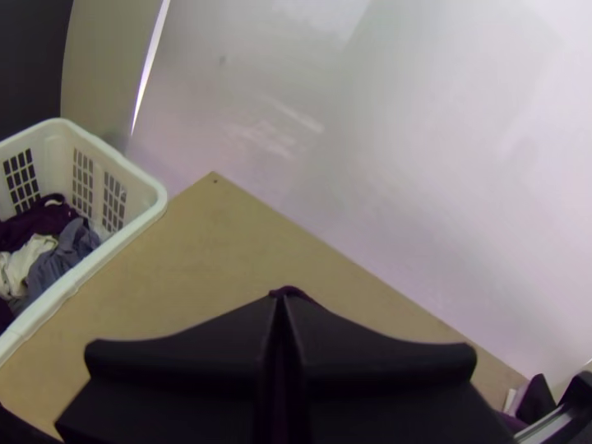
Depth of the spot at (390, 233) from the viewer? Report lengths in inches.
24.8 in
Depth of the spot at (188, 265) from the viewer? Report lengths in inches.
14.8 in
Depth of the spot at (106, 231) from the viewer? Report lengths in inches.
20.2 in
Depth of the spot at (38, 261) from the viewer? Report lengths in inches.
13.6 in
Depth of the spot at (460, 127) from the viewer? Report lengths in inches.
18.3 in
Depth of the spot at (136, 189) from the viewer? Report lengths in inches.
17.4 in
